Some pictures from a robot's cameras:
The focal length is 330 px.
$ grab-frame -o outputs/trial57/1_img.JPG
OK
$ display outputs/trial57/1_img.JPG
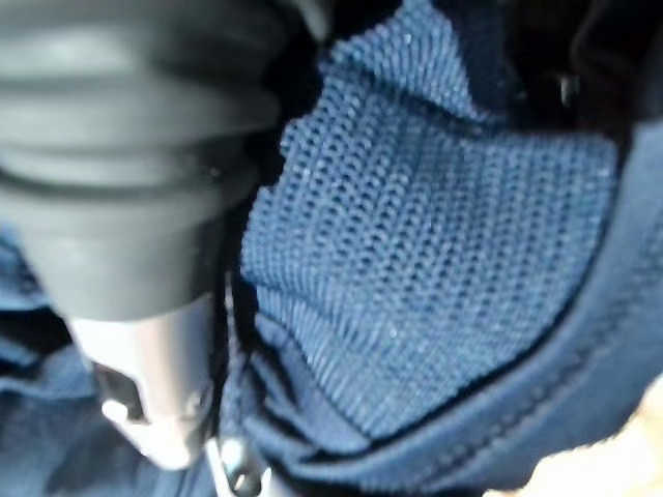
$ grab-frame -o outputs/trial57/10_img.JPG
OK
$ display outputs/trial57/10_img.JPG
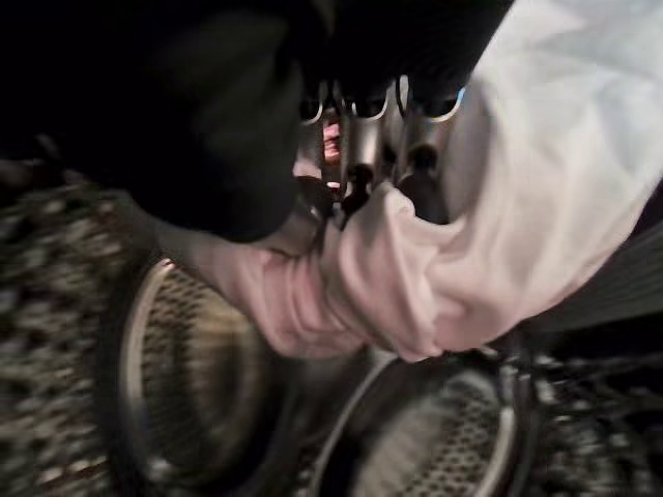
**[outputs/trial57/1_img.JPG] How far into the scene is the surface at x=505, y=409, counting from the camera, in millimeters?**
70

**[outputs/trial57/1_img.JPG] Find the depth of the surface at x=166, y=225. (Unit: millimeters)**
58

